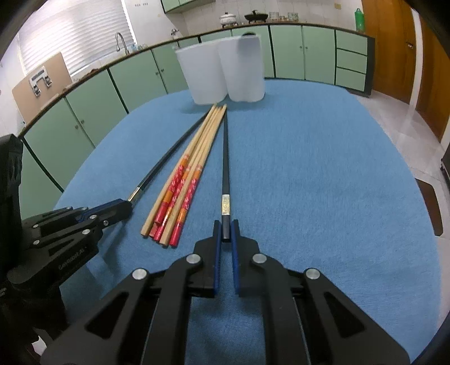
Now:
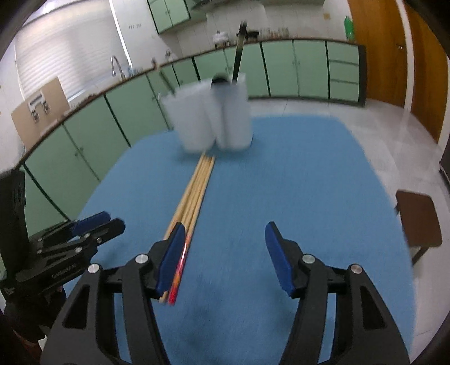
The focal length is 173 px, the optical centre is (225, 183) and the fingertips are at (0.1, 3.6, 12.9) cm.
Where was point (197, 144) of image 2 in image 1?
[208, 97]
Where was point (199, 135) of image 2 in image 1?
[211, 88]
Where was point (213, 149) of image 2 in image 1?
[225, 100]
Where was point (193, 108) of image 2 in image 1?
[207, 58]
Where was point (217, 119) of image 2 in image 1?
[232, 71]
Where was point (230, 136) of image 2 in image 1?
[243, 88]
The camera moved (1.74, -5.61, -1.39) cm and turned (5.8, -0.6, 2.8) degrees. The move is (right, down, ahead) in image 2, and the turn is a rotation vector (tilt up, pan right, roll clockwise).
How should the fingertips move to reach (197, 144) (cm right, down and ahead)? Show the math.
In image 1: (208, 97)
Lens distortion: too large to triangulate
Depth by eye ≈ 32.5 cm
Right of the camera ≈ -5.4 cm
Down from the camera ≈ -7.7 cm
Offset = (right, down, depth) - fingertips = (-5.4, -7.7, 32.5) - (0.1, 3.6, 12.9) = (-5.5, -11.3, 19.6) cm
Between the fingers? no
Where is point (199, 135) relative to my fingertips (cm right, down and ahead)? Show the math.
In image 1: (211, 88)
Lens distortion: too large to triangulate
Depth by eye ≈ 31.1 cm
Right of the camera ≈ -4.8 cm
Down from the camera ≈ -9.0 cm
Offset = (right, down, depth) - fingertips = (-4.8, -9.0, 31.1) - (0.1, 3.6, 12.9) = (-4.9, -12.6, 18.2) cm
Between the fingers? no
